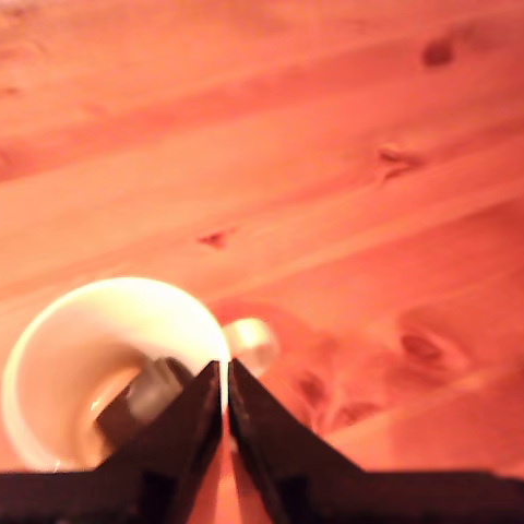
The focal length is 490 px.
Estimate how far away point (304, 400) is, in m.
0.26
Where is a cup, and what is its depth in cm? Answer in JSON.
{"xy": [76, 355], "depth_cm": 21.6}
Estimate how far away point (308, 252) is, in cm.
31.0
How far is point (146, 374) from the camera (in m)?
0.23
